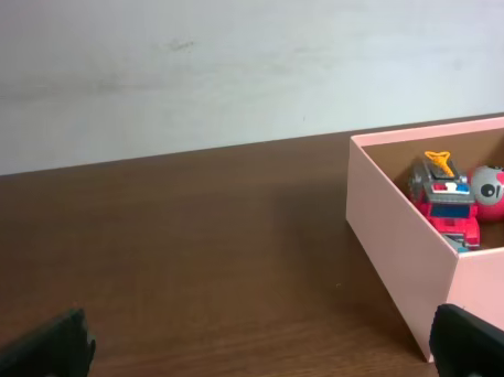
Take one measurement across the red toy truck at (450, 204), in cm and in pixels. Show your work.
Physical size ≈ 10.2 cm
Opposite edges: (418, 161), (479, 242)
Size in the image = √((479 - 418)² + (242 - 161)²) = 101 px
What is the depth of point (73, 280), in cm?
36.5
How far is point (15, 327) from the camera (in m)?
0.318
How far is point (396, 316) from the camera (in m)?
0.296
